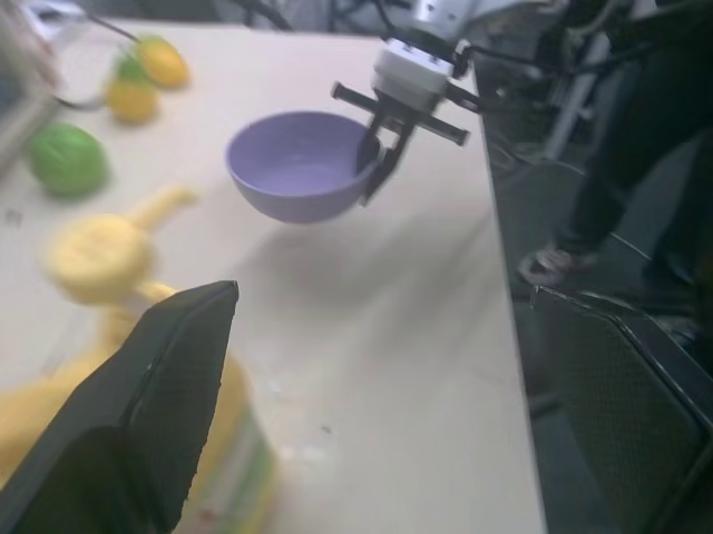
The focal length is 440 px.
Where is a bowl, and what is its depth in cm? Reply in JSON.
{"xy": [301, 165], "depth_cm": 40.8}
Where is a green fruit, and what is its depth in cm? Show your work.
Location: (67, 160)
Edge pixels: (44, 127), (92, 192)
Size in pixels = √((92 − 44)² + (192 − 127)²) = 81 px
Real size ≈ 7.8 cm
Distance = focal length × real size / size in pixels = 440 × 7.8 / 81 = 42.4 cm
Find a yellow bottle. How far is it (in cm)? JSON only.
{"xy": [99, 251], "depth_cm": 15.2}
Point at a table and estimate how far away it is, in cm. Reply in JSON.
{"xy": [402, 334], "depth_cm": 35.9}
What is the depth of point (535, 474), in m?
0.289
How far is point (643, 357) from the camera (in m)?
0.066
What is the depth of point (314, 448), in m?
0.301
